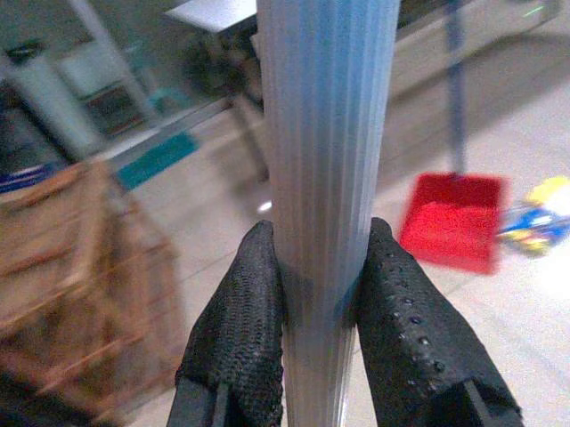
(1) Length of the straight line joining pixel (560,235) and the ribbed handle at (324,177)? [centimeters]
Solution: Roughly 113.1 centimeters in a straight line.
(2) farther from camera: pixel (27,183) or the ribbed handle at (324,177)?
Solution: Looks like pixel (27,183).
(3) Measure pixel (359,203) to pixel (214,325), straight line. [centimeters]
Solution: 3.4 centimeters or so.
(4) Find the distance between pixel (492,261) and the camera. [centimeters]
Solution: Close to 93.1 centimeters.
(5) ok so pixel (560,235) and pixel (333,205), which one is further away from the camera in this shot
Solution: Pixel (560,235), it's more distant.
